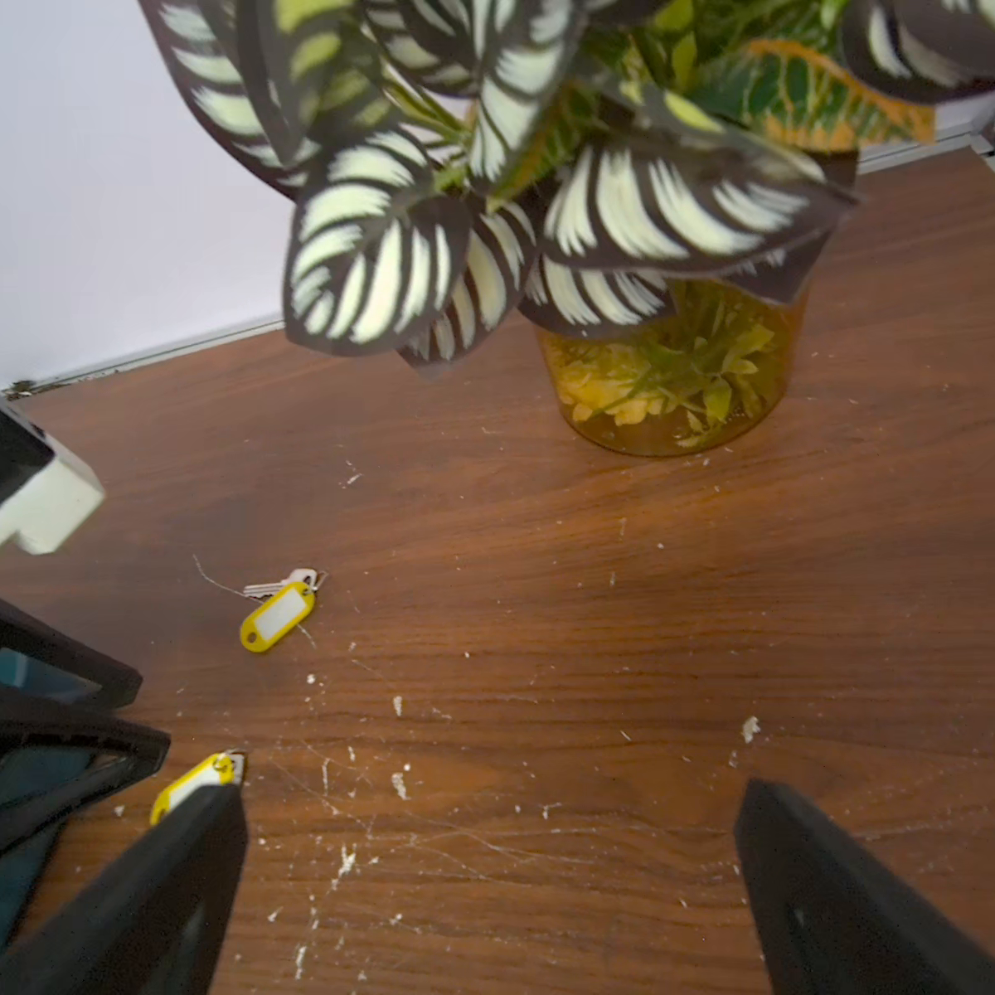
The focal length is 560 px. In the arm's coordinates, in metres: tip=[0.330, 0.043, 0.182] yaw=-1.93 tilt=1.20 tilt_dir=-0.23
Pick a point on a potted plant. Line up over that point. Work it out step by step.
Potted plant: pixel (594, 163)
Spot straight below the gripper: (619, 932)
Gap right in the picture: about 0.038 m (measured parallel to the ground, though from here the point appears left of the landing spot)
Gap up in the picture: about 0.107 m
Picture right, in the arm's axes = (cos(yaw), sin(yaw)) = (cos(-1.93), sin(-1.93)) = (-0.352, -0.936)
Picture up, in the arm's axes = (-sin(yaw), cos(yaw)) = (0.936, -0.352)
Move = gap right * picture right + gap up * picture up = 0.038 * (-0.352, -0.936) + 0.107 * (0.936, -0.352) = (0.087, -0.073) m
Goal = tip + move = (0.330, 0.043) + (0.087, -0.073) = (0.417, -0.030) m
Distance to move = sqrt(0.087^2 + (-0.073)^2) = 0.114 m
Already lined up (within 0.02 m)? 0.114 >= 0.02, so no
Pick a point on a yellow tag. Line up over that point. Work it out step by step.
Yellow tag: pixel (274, 619)
Spot straight below the gripper: (619, 932)
Gap right in the picture: about -0.182 m
Gap up in the picture: about 0.147 m
Picture right, in the arm's axes = (cos(yaw), sin(yaw)) = (cos(-1.93), sin(-1.93)) = (-0.352, -0.936)
Picture up, in the arm's axes = (-sin(yaw), cos(yaw)) = (0.936, -0.352)
Move = gap right * picture right + gap up * picture up = -0.182 * (-0.352, -0.936) + 0.147 * (0.936, -0.352) = (0.202, 0.119) m
Goal = tip + move = (0.330, 0.043) + (0.202, 0.119) = (0.532, 0.162) m
Distance to move = sqrt(0.202^2 + 0.119^2) = 0.234 m
Already lined up (within 0.02 m)? 0.234 >= 0.02, so no
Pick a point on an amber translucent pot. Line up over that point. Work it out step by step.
Amber translucent pot: pixel (661, 391)
Spot straight below the gripper: (619, 932)
Gap right in the picture: about 0.062 m
Gap up in the picture: about 0.207 m
Picture right, in the arm's axes = (cos(yaw), sin(yaw)) = (cos(-1.93), sin(-1.93)) = (-0.352, -0.936)
Picture up, in the arm's axes = (-sin(yaw), cos(yaw)) = (0.936, -0.352)
Move = gap right * picture right + gap up * picture up = 0.062 * (-0.352, -0.936) + 0.207 * (0.936, -0.352) = (0.172, -0.131) m
Goal = tip + move = (0.330, 0.043) + (0.172, -0.131) = (0.502, -0.088) m
Distance to move = sqrt(0.172^2 + (-0.131)^2) = 0.216 m
Already lined up (within 0.02 m)? 0.216 >= 0.02, so no
